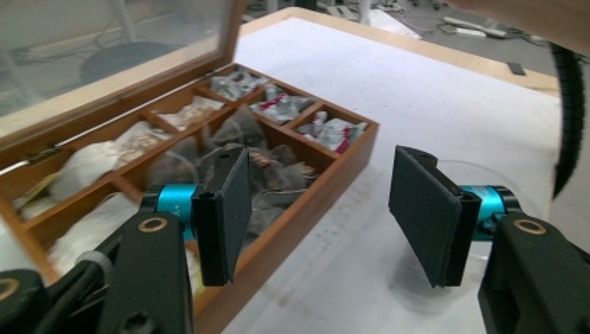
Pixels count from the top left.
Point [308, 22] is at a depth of 61.9 centimetres.
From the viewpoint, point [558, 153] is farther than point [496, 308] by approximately 27.6 centimetres.
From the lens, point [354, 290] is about 22.4 centimetres away.
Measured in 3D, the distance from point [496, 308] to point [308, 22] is 64.2 centimetres.
